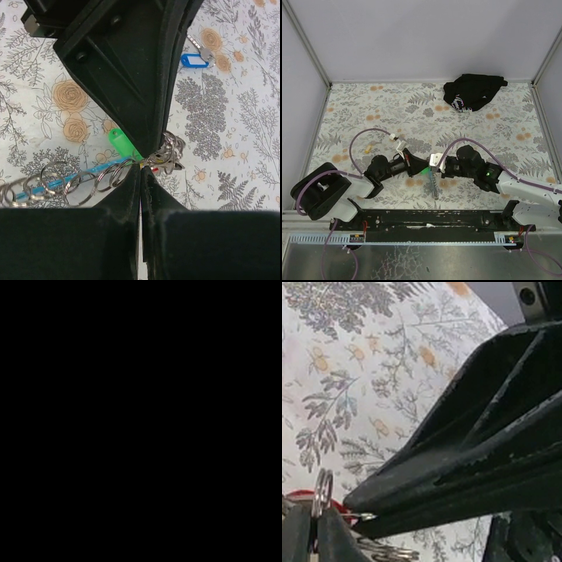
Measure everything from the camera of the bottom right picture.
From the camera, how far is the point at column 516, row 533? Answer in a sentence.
The point at column 516, row 533 sits about 42.5 cm away.
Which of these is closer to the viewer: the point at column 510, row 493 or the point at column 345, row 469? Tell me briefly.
The point at column 510, row 493, I think.
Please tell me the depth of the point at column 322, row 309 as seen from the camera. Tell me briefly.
Approximately 42.6 cm.
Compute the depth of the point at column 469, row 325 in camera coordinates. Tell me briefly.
Estimated at 60.5 cm.
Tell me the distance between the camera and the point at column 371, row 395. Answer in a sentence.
It's about 40.8 cm away.
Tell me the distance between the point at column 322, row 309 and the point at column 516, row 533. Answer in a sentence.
It comes to 22.5 cm.
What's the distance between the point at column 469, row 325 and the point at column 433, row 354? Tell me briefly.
Roughly 10.9 cm in a straight line.
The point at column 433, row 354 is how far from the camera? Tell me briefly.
Looks like 51.1 cm.
